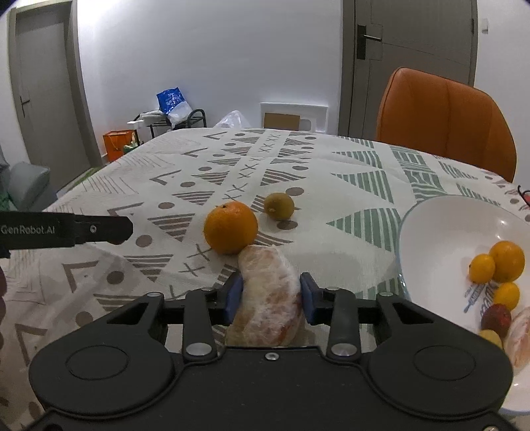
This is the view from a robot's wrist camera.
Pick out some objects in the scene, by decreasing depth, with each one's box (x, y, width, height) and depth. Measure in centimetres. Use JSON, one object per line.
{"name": "orange box", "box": [103, 130, 31, 32], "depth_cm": 197.4}
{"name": "blue plastic bag", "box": [157, 88, 35, 39], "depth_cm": 160.6}
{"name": "brown leather chair", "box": [376, 68, 140, 114], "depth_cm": 52.1}
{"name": "green round fruit", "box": [264, 193, 31, 27], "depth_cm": 21.9}
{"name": "orange fruit", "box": [203, 201, 55, 53], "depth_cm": 18.1}
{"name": "white bowl", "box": [397, 195, 133, 220], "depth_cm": 17.7}

